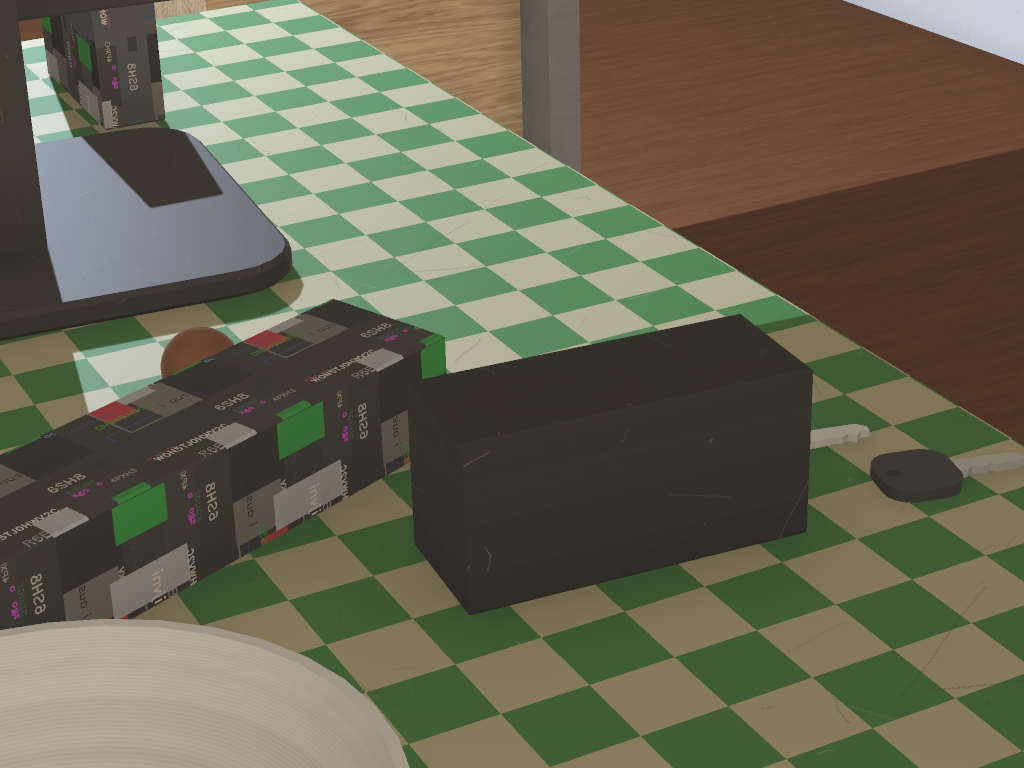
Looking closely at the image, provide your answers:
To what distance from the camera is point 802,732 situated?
0.523m

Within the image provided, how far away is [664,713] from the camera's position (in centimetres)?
53.1

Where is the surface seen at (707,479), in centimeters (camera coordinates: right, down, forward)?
(5.3, 2.6, 58.6)

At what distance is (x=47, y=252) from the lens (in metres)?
0.782

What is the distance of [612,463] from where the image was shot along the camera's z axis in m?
0.571

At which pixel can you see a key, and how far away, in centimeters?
(932,473), 63.0 centimeters

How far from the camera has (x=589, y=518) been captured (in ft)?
1.888

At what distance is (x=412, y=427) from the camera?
1.925 feet

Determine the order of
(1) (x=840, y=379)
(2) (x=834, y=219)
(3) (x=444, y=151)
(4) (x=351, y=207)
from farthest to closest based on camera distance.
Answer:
(2) (x=834, y=219) → (3) (x=444, y=151) → (4) (x=351, y=207) → (1) (x=840, y=379)

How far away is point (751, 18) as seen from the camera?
3890mm

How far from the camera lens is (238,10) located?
42.85 inches

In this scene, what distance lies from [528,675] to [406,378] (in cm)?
12.3

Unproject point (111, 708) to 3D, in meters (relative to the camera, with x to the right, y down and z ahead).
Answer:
(-0.094, 0.076, 0.505)

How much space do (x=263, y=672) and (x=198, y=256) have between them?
0.305 metres

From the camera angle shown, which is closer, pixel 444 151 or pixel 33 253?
pixel 33 253

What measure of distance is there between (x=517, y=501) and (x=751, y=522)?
0.074m

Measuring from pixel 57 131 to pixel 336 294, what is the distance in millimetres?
225

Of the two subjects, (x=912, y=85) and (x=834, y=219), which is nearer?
(x=834, y=219)
